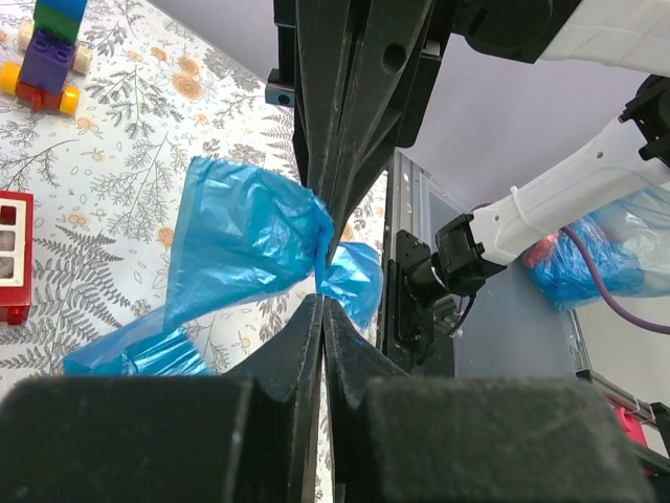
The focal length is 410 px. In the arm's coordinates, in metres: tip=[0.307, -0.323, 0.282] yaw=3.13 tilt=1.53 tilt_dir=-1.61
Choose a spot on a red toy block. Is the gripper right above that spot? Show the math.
Red toy block: at (19, 299)
Where the gripper would land: (138, 439)
Error right in the picture ≈ -0.112 m
Error up in the picture ≈ 0.072 m
Picture right, in the arm's axes = (cos(yaw), sin(yaw)) = (cos(3.13), sin(3.13)) = (-1.000, 0.012)
Picture up, in the arm's axes = (-sin(yaw), cos(yaw)) = (-0.012, -1.000)
Move = error right × picture right + error up × picture up = -0.112 × (-1.000, 0.012) + 0.072 × (-0.012, -1.000) = (0.111, -0.073) m
New position = tip + move = (0.307, -0.323) + (0.111, -0.073) = (0.418, -0.396) m
Length of the move = √(0.111² + (-0.073)²) = 0.133 m
Lined up (within 0.02 m)? 0.133 ≥ 0.02, so no
